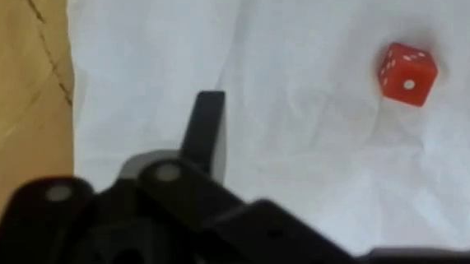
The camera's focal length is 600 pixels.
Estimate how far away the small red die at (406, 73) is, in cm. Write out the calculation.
True span ~ 1.9 cm
Opposite edges: (398, 100), (415, 48)
Span in the image = sqrt((415 - 398)**2 + (100 - 48)**2) = 55 px
Distance = focal length * true span / span in the image = 600 * 1.9 / 55 = 20.7 cm
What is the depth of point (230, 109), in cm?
22.0
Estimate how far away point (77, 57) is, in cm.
20.9
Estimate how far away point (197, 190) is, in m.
0.109
